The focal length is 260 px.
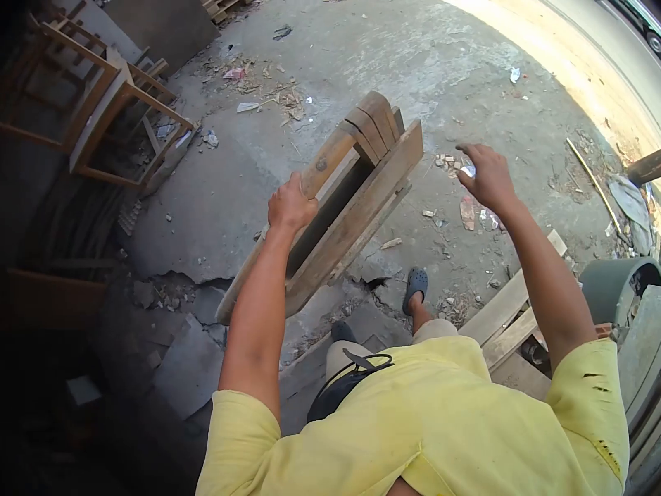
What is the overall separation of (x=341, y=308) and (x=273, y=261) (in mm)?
1013

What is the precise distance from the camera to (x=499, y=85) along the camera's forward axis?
121.3 centimetres

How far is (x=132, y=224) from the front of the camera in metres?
1.66

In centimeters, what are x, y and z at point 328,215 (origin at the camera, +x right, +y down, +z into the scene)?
(-0.7, -8.5, 67.5)

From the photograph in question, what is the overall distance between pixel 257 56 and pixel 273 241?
209.2cm

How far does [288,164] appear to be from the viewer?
4.750 feet

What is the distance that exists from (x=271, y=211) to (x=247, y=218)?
1.07 meters

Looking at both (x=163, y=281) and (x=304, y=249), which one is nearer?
(x=304, y=249)

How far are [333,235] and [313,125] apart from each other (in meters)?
1.06

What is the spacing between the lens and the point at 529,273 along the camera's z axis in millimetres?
294

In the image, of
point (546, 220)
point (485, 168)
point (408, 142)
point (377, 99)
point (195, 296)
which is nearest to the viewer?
point (485, 168)

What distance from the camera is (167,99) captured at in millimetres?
1667

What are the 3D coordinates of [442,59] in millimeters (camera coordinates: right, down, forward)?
(753, -1305, 1293)

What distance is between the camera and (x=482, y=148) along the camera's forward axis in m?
0.37

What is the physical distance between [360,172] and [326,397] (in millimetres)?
530

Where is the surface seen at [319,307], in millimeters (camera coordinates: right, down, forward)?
(-61, 324, 1372)

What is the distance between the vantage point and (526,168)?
1.16 m

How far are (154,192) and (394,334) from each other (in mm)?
1959

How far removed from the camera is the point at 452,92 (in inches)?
49.56

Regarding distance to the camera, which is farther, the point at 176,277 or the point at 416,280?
the point at 176,277

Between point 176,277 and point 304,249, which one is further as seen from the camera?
point 176,277

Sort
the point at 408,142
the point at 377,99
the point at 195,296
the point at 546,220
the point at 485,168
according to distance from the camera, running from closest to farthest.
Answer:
1. the point at 485,168
2. the point at 377,99
3. the point at 408,142
4. the point at 546,220
5. the point at 195,296

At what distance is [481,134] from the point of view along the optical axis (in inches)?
48.62
